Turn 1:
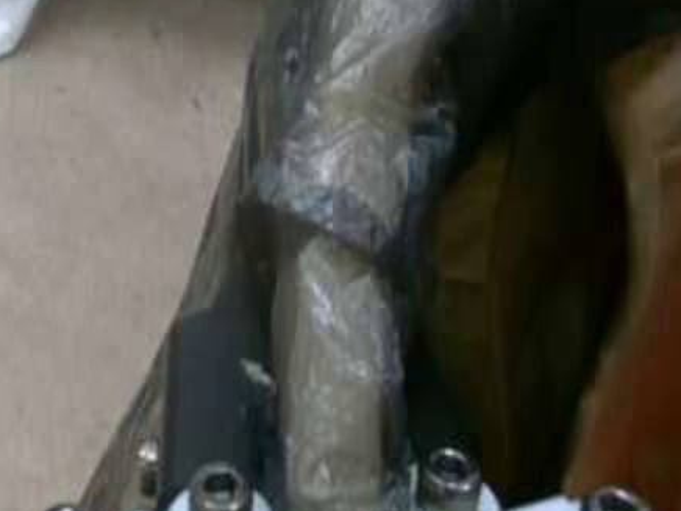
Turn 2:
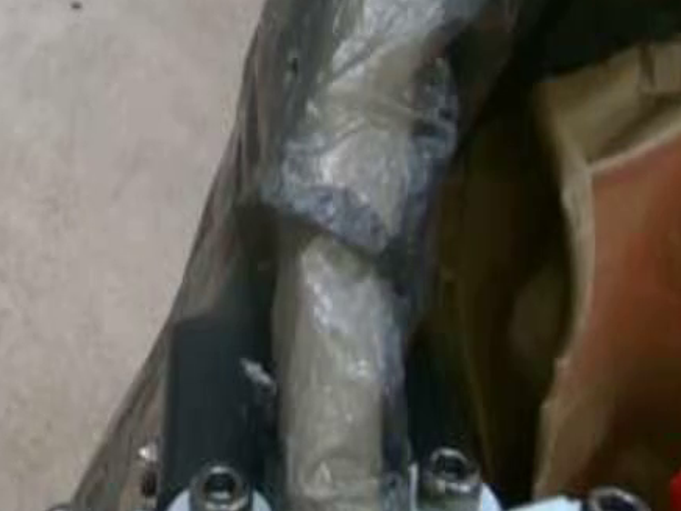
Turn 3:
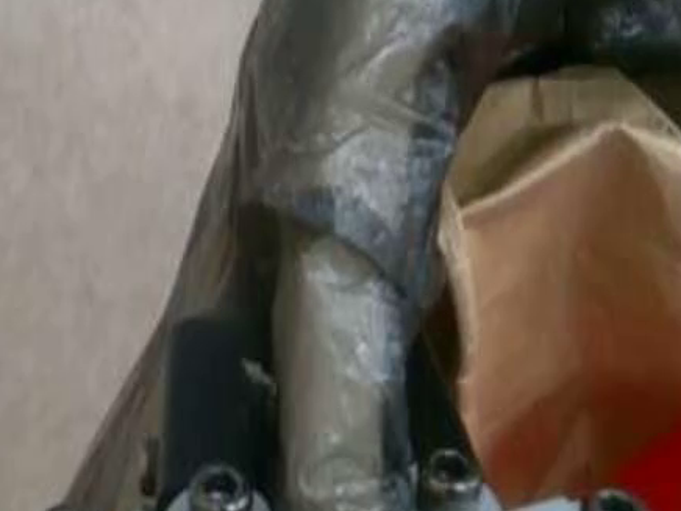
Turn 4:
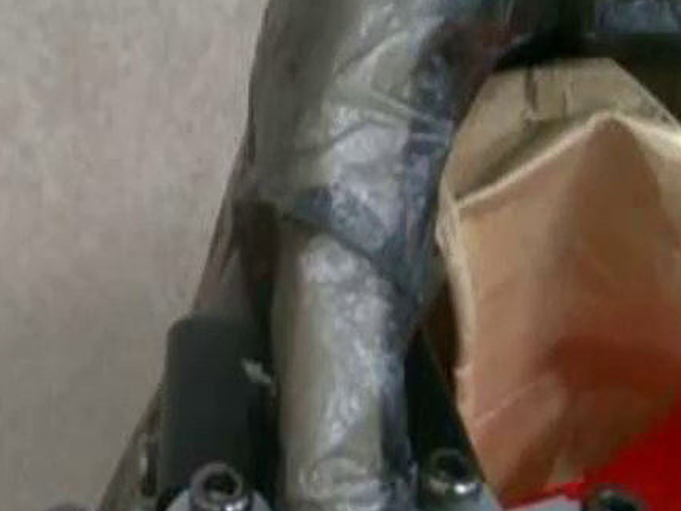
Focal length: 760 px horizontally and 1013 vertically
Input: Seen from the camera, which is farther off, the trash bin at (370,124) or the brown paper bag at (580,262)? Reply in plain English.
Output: The farther one is the brown paper bag.
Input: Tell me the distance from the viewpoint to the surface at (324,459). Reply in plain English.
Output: Estimated at 0.102 meters.
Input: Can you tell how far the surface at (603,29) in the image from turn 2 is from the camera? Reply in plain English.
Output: I'd estimate 0.184 meters.
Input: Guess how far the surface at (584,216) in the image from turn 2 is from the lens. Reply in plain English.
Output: 0.177 meters from the camera.
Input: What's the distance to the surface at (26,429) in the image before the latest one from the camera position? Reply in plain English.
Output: Close to 0.511 meters.
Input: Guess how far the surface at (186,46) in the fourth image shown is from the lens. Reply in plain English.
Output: Estimated at 0.403 meters.
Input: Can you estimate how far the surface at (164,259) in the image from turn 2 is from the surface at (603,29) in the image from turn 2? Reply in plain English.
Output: That's roughly 0.478 meters.
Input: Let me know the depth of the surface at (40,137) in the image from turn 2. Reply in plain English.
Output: The surface at (40,137) in the image from turn 2 sits about 0.676 meters away.
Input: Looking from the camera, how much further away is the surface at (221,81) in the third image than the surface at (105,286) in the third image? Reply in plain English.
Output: Close to 0.129 meters.
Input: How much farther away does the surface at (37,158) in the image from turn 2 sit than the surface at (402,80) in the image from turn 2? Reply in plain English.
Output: by 0.551 meters
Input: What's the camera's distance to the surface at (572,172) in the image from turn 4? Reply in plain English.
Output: Close to 0.183 meters.
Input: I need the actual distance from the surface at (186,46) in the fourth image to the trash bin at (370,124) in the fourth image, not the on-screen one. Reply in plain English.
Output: About 0.310 meters.
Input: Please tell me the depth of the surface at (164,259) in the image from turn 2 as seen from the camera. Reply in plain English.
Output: I'd say 0.616 meters.
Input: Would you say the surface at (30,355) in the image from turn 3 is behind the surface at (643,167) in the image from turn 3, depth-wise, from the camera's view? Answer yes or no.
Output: yes
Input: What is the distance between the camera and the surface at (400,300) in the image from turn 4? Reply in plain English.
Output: Roughly 0.113 meters.
